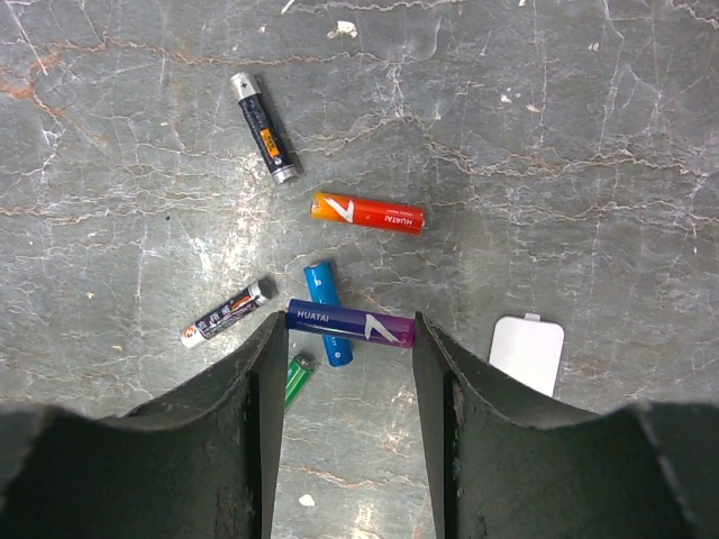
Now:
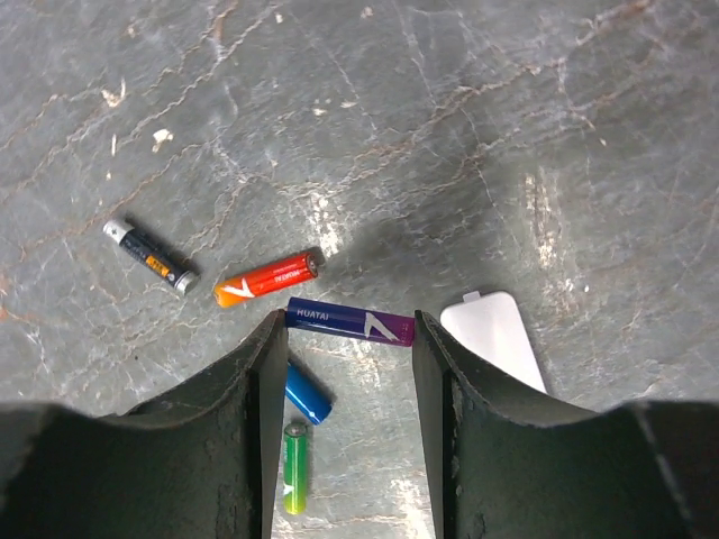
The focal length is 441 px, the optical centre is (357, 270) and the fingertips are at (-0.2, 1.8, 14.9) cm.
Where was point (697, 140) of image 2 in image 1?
out of view
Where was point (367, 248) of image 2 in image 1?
[471, 234]
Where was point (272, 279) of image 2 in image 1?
[382, 216]
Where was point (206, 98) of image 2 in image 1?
[412, 22]
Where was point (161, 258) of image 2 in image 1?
[275, 138]
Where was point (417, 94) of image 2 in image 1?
[590, 135]
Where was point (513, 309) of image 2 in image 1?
[558, 343]
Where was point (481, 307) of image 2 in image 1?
[533, 329]
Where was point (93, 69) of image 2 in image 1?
out of view
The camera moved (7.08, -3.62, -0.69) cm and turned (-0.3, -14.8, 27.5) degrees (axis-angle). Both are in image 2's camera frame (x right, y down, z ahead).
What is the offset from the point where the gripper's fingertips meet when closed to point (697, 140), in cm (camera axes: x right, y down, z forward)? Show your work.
In image 1: out of view, so can't triangulate
Depth ≈ 13.0 cm
Right of the camera ≈ 10.2 cm
Down from the camera ≈ -3.9 cm
Offset = (right, down, depth) - fingertips = (10.2, -3.9, 13.0) - (-0.2, 1.8, 14.9) = (10.4, -5.7, -1.9) cm
Between the fingers? no
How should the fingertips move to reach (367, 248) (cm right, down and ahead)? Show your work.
In image 1: (471, 234)
Lens distortion: small
Corrected for the turn = (471, 234) rotated by (0.3, 14.8, -27.5) degrees = (565, 146)
Disparity in x = 565 - 367 = 198 px
Pixels from centre = 565 - 357 = 208 px
Depth = (focal length · move right - pixels from centre · move ahead) / disparity = (441 · 7.08 - 208 · (-0.69)) / 198 = (3122.28 - (-143.52)) / 198 = 3265.8 / 198 = 16.5 cm
Right of the camera = (x - centre x) · depth / focal length = (367 - 357) · 16.5 / 441 = 0.4 cm
Down from the camera = (y - centre y) · depth / focal length = (248 - 270) · 16.5 / 441 = -0.8 cm
Offset = (right, down, depth) - fingertips = (0.4, -0.8, 16.5) - (-0.2, 1.8, 14.9) = (0.6, -2.6, 1.6) cm
Between the fingers? no
